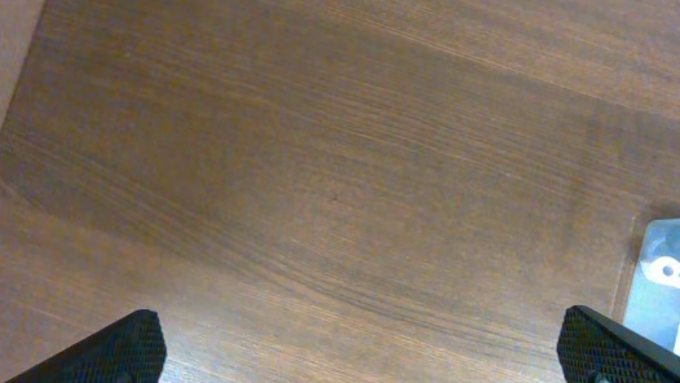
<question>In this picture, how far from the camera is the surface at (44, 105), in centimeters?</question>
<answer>approximately 45.8 centimeters</answer>
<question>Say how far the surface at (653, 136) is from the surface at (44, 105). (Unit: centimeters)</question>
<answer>approximately 62.4 centimeters</answer>
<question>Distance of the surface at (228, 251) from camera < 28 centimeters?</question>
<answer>no</answer>
